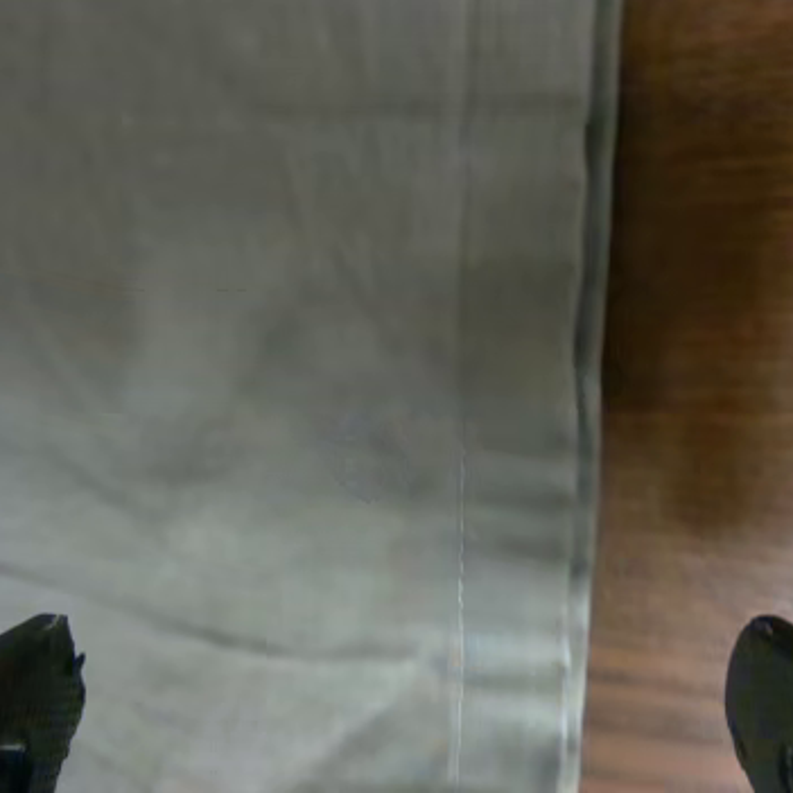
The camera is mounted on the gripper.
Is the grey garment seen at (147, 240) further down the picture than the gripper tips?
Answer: no
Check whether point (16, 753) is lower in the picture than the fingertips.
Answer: yes
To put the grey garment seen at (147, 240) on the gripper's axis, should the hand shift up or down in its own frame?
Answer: up
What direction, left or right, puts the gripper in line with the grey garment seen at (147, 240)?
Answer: left
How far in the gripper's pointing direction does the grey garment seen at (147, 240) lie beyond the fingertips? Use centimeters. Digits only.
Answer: 7.2
